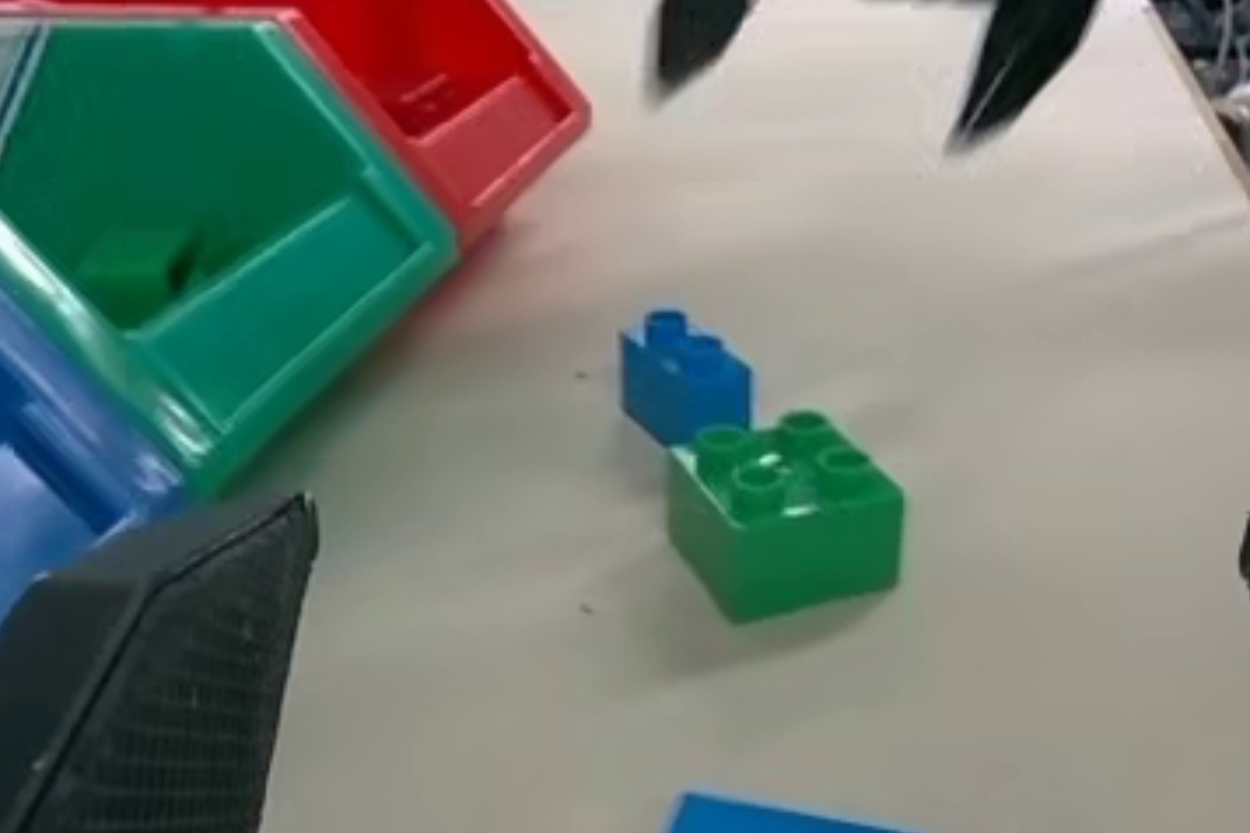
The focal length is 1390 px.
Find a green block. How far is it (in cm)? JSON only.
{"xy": [782, 512], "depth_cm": 23.4}
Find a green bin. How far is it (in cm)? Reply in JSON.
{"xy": [292, 239], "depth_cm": 27.9}
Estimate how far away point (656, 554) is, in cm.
25.7
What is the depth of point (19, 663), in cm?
6.9
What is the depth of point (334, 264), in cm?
28.6
